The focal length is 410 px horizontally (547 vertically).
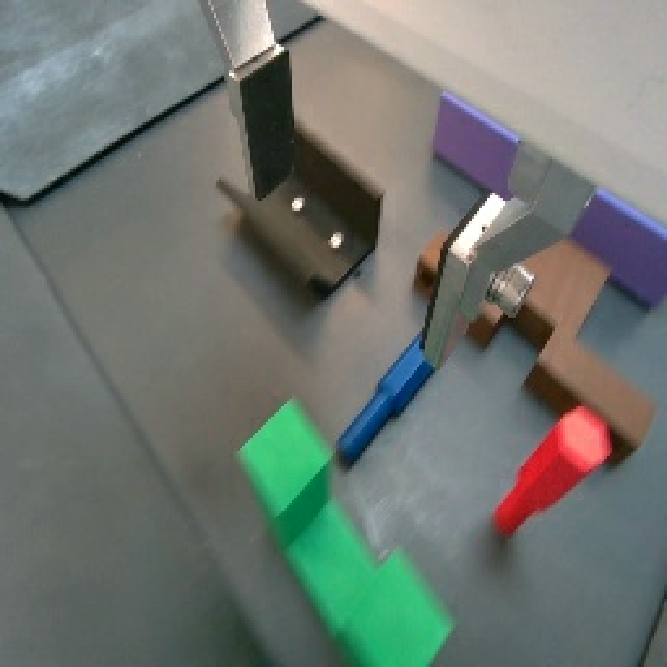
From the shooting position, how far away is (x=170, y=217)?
1.289 ft

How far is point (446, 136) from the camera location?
40.8 centimetres

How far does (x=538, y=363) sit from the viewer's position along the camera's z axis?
0.954 ft

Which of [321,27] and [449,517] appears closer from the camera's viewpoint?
[449,517]

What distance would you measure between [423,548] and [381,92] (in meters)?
0.388

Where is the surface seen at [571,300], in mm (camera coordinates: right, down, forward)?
(190, -19, 311)

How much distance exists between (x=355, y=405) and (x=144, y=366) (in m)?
0.168

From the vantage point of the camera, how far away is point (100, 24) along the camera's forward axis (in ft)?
1.395

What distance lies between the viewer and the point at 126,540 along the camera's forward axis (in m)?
0.229

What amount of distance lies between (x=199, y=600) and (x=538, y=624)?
0.202m

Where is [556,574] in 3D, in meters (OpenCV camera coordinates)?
(0.147, 0.115, 0.256)

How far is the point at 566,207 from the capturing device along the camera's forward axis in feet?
0.292

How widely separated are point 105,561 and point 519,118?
0.240 meters

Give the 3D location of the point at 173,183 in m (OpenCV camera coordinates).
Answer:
(-0.156, -0.115, 0.414)

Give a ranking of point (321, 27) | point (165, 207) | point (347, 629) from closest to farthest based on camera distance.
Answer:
point (347, 629)
point (165, 207)
point (321, 27)

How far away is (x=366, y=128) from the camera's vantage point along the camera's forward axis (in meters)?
0.451

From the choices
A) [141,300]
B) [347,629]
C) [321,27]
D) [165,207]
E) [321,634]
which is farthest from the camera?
[321,27]

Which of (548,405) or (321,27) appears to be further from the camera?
(321,27)

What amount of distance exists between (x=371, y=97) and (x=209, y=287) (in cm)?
26.5

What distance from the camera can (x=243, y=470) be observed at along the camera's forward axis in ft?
0.937

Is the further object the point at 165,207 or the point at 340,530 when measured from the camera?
the point at 165,207

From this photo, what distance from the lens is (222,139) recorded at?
0.444 metres

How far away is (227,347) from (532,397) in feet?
0.788
